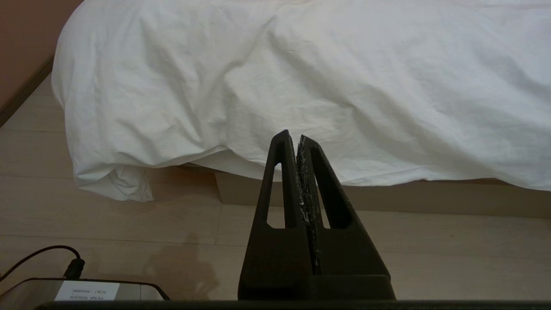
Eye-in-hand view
Operator: Checking: how far is the duvet hem at pixel (276, 86) from my camera right now in cm? Return JSON.
Robot: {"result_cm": 37.7}
Operator: please estimate depth for the spot at (114, 136)
[cm] Return JSON.
Robot: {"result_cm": 39.4}
Operator: Now determine: the spot at (366, 25) or the spot at (77, 229), which is farther from the camera? Return JSON.
Robot: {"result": "spot at (77, 229)"}
Operator: Given the spot at (436, 105) and the spot at (457, 287), return the one farther from the camera. Return JSON.
Robot: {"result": "spot at (457, 287)"}
Operator: What's the depth of the spot at (342, 109) in this frame in cm? Return JSON.
Robot: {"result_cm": 38.0}
